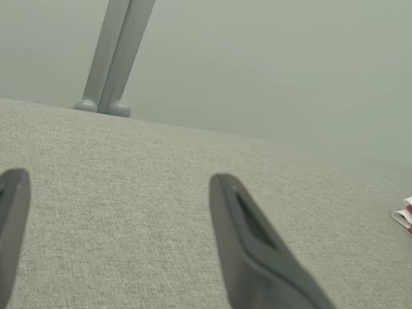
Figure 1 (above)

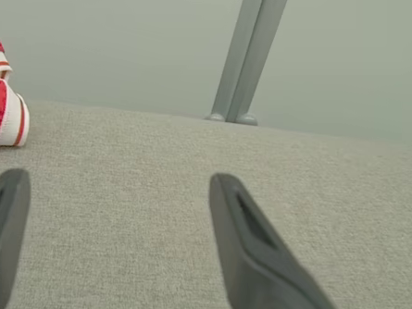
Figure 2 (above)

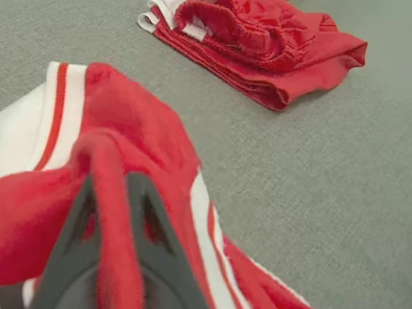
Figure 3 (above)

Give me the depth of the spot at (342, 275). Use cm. 27.3 cm
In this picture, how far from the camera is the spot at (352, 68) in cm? 44.4 cm
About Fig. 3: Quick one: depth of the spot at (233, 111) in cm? 33.1 cm
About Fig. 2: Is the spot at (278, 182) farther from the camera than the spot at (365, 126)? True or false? False
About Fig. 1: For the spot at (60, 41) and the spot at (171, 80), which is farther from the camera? The spot at (171, 80)
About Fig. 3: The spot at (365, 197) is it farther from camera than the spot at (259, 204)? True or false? True
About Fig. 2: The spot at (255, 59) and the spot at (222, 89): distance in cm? 6.8 cm
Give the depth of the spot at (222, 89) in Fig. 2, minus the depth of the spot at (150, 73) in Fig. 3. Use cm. 44.9 cm
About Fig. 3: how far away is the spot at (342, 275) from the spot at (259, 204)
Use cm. 5.9 cm
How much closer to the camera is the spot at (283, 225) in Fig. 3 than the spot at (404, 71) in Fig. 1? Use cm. 63.5 cm
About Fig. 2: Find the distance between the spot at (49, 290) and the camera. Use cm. 22.0 cm
